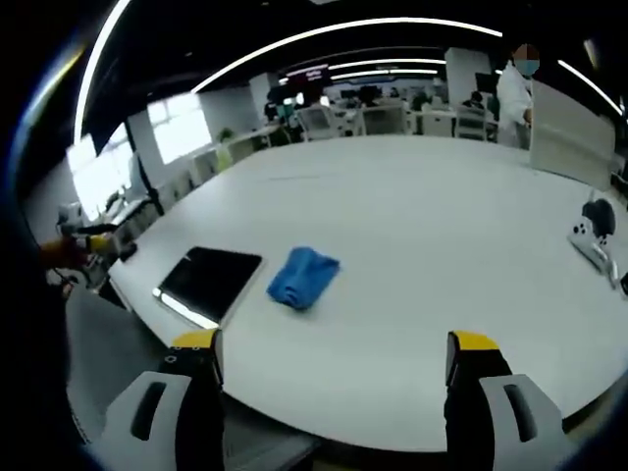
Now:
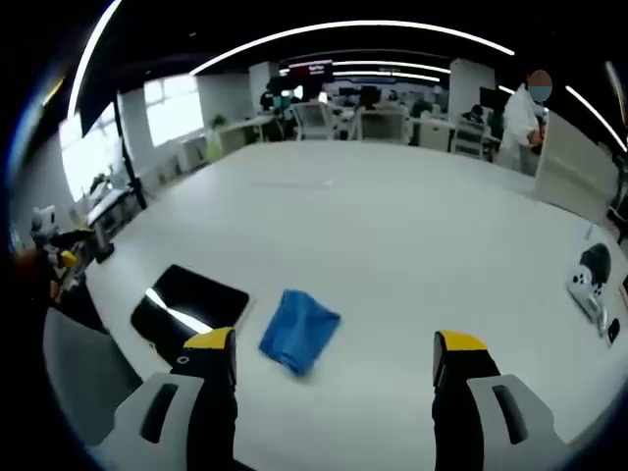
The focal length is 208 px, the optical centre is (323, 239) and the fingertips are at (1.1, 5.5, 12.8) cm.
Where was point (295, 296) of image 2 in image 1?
[300, 251]
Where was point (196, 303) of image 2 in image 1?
[215, 271]
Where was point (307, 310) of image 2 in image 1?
[310, 259]
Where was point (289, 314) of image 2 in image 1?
[295, 265]
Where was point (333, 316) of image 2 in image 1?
[333, 262]
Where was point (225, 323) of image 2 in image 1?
[239, 280]
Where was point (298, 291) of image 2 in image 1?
[303, 247]
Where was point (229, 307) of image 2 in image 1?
[243, 270]
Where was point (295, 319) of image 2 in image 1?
[299, 265]
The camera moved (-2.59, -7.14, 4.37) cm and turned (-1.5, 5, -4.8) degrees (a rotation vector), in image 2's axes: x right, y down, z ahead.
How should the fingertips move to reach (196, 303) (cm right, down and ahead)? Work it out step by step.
Same point in image 1: (215, 271)
Lens distortion: too large to triangulate
Depth ≈ 26.8 cm
Right of the camera ≈ -19.8 cm
Down from the camera ≈ 10.0 cm
Offset = (right, down, depth) - fingertips = (-19.8, 10.0, 26.8) - (1.1, 5.5, 12.8) = (-20.9, 4.5, 14.0) cm
Between the fingers? no
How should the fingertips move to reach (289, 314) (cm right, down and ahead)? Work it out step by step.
Same point in image 1: (295, 265)
Lens distortion: too large to triangulate
Depth ≈ 24.3 cm
Right of the camera ≈ -4.2 cm
Down from the camera ≈ 9.3 cm
Offset = (right, down, depth) - fingertips = (-4.2, 9.3, 24.3) - (1.1, 5.5, 12.8) = (-5.3, 3.8, 11.5) cm
Between the fingers? no
